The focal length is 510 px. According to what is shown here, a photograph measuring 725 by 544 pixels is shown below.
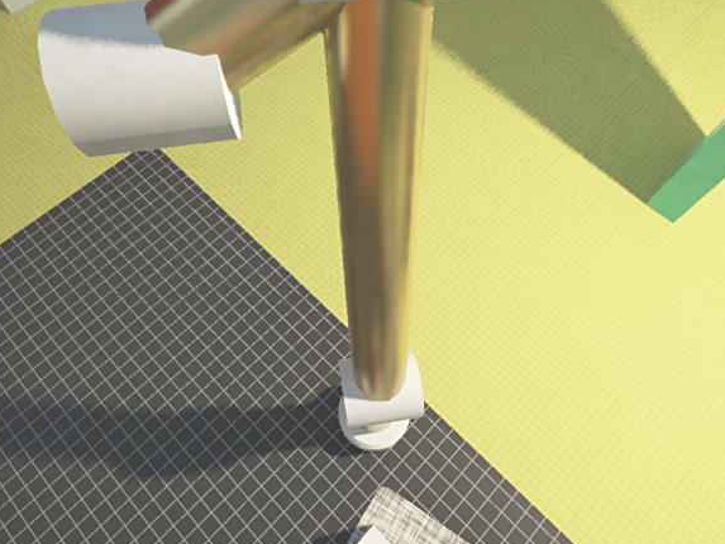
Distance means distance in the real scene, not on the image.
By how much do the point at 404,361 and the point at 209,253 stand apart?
40.4 cm

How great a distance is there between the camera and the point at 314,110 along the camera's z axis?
5.583ft

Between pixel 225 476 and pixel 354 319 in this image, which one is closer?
pixel 354 319

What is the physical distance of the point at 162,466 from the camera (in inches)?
23.74

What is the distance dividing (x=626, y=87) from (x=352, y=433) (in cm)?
169.7

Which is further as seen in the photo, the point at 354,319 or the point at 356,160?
the point at 354,319

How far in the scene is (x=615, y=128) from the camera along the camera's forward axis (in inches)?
66.58

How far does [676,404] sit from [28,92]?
2.199m

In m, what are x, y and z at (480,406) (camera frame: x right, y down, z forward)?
(0.299, 0.343, 1.311)

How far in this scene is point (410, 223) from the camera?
30.0 centimetres

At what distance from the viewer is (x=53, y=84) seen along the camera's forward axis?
0.200 meters

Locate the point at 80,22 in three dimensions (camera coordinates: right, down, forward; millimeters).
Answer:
(-115, -101, 203)

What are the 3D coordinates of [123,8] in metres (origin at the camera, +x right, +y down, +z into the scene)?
(-0.099, -0.109, 0.207)

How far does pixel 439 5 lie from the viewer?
192.1 cm

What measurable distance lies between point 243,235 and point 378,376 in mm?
390

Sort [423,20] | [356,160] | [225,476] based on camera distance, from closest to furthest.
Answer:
1. [423,20]
2. [356,160]
3. [225,476]

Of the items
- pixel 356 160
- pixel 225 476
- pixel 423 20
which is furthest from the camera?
pixel 225 476

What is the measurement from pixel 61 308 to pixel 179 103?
0.589 m

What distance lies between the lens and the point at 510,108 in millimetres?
1720

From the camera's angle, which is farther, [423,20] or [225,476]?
[225,476]

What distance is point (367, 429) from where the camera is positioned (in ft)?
1.894

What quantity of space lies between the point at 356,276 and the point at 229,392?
380 mm

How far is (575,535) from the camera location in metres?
1.196
